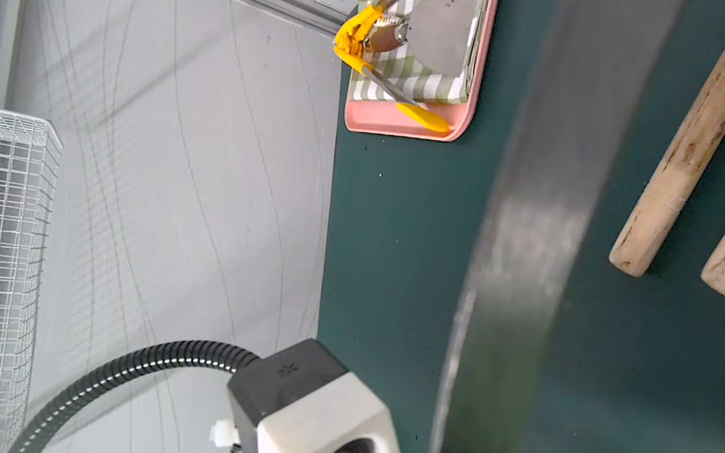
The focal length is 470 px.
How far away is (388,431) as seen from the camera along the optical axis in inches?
5.01

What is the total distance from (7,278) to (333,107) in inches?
18.68

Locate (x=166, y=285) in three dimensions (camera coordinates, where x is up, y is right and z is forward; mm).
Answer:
(-78, -259, 698)

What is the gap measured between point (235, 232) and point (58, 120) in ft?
0.77

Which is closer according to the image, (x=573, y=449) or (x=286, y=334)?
(x=573, y=449)

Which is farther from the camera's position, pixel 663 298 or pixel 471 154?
pixel 471 154

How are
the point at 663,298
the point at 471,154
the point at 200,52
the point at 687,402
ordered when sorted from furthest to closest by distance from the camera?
the point at 200,52 > the point at 471,154 > the point at 663,298 > the point at 687,402

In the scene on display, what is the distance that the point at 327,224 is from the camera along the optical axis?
2.641ft

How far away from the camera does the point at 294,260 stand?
780 mm

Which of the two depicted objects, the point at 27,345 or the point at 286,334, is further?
the point at 286,334

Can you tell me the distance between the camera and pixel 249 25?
0.77 m

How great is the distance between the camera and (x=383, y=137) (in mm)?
614

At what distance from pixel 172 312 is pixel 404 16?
479 mm

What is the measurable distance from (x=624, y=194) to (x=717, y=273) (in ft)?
0.30

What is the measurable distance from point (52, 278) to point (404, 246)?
1.425ft

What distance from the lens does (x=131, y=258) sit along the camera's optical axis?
0.68m

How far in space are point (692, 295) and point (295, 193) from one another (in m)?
0.62

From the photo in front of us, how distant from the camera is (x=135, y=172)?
27.23 inches

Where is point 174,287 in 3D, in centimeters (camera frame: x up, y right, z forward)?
(-8.1, -25.1, 70.1)

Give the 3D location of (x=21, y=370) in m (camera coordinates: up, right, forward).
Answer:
(-0.158, -0.384, 0.616)

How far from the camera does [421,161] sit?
1.707 ft

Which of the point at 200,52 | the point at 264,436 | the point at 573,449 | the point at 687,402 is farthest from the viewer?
the point at 200,52

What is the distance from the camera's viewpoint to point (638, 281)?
26.6 cm
